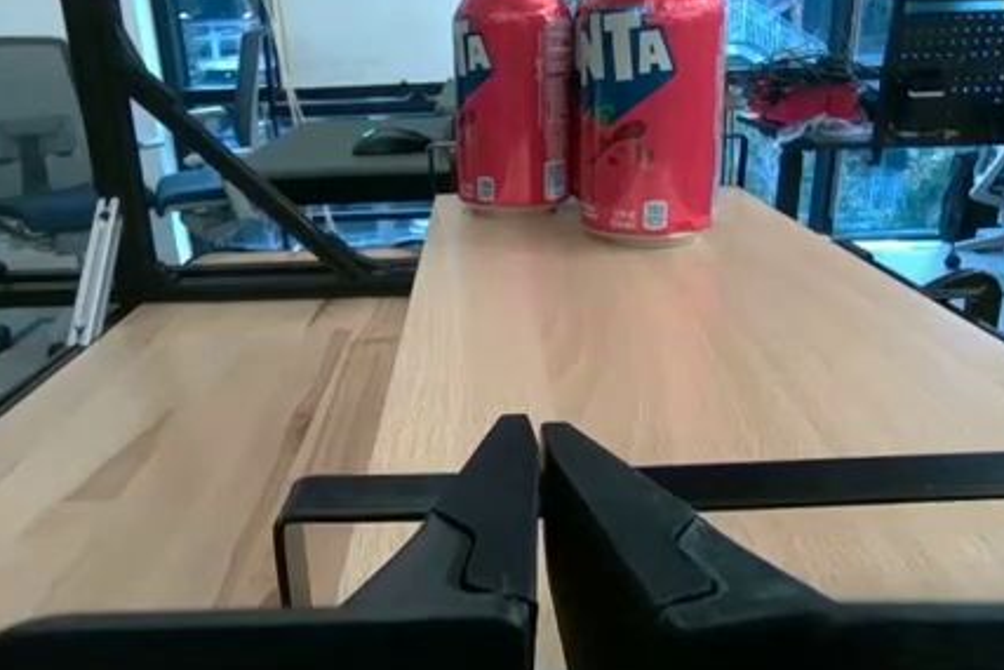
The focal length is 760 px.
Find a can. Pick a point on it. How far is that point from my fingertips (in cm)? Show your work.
Where the fingertips would meet: pixel (554, 449), depth ≈ 10.9 cm
Can: pixel (650, 19), depth ≈ 32.1 cm
Forward = object depth - fingertip depth = 32.1 - 10.9 = 21.2 cm
Right of the fingertips ≈ 6.1 cm
Down from the fingertips ≈ -14.5 cm
Total distance = sqrt(forward^2 + right^2 + down^2) = sqrt(21.2^2 + 6.1^2 + (-14.5)^2) = 26.4 cm
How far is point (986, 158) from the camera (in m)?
3.664
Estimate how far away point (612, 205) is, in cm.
35.7
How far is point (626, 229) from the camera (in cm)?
35.6
